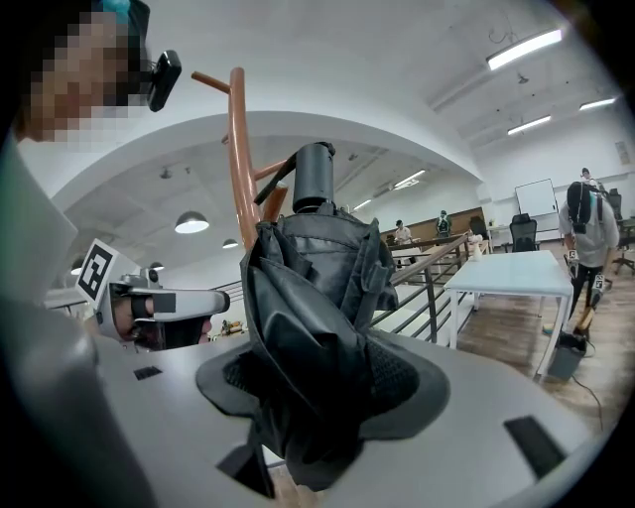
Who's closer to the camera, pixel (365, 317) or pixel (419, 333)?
The nearer one is pixel (365, 317).

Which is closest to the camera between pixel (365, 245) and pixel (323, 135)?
Pixel (365, 245), it seems.

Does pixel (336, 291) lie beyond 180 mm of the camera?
No

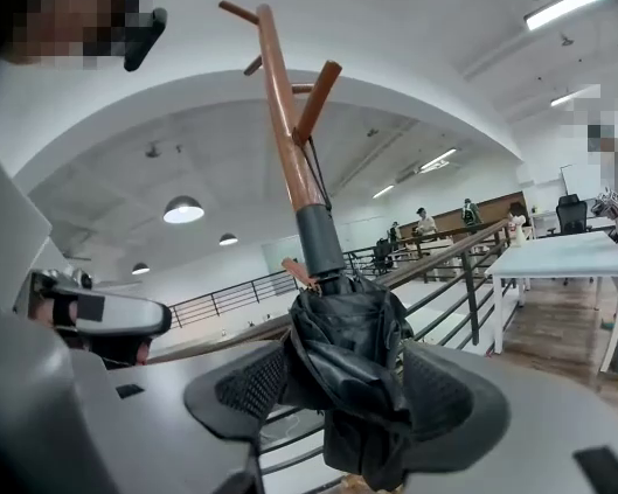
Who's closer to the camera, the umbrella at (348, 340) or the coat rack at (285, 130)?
The nearer one is the umbrella.

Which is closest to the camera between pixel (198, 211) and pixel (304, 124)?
Pixel (304, 124), it seems.

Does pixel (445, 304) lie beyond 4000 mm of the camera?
No

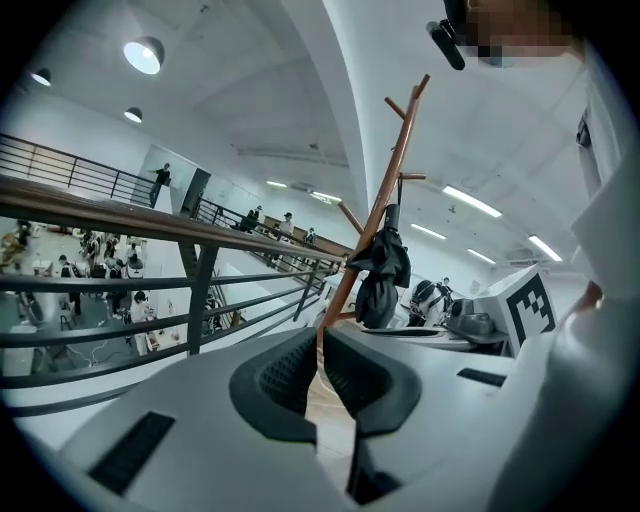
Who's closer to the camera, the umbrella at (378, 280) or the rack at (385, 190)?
The nearer one is the umbrella.

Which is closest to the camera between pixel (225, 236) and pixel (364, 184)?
Pixel (225, 236), it seems.

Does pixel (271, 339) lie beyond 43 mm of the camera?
Yes

